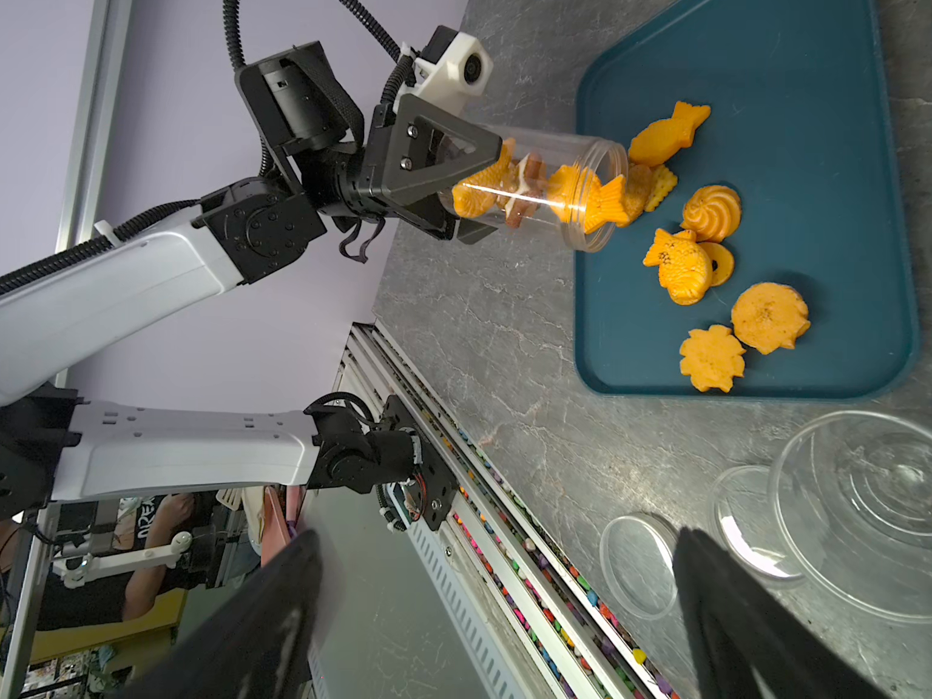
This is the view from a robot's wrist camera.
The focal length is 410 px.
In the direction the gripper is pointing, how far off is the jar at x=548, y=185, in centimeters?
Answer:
19.0 cm.
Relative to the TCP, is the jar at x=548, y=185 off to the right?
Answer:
Yes.
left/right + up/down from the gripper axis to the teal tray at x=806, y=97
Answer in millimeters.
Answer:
203 mm to the right, 93 mm up.
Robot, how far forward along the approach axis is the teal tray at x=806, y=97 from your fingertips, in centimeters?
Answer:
24.5 cm.
